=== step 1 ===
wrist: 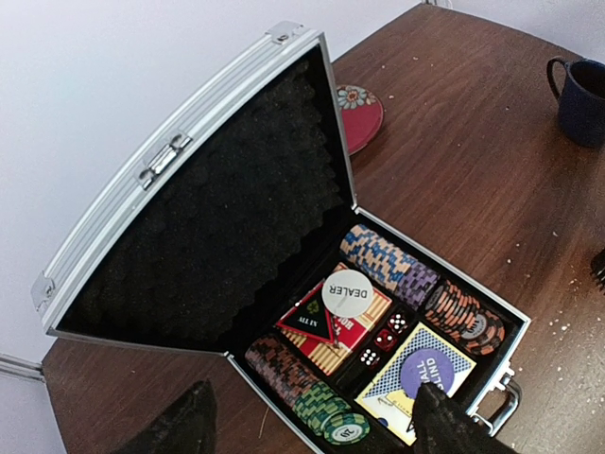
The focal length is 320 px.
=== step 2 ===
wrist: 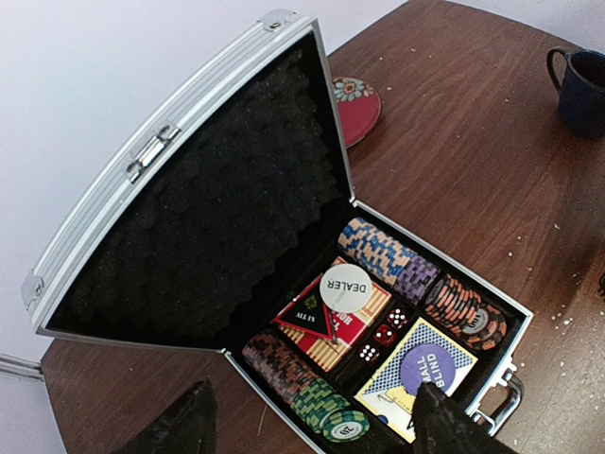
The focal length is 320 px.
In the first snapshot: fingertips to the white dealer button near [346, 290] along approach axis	180 millimeters
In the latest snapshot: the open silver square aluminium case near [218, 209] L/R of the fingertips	left
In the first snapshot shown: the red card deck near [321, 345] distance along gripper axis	154 millimeters
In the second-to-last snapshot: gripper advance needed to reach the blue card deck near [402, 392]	102 millimeters
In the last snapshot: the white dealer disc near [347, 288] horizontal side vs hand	right
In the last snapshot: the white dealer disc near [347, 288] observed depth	283 millimeters
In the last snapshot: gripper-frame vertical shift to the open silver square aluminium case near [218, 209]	up by 24 millimeters
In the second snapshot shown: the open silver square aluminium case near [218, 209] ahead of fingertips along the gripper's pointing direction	116 millimeters
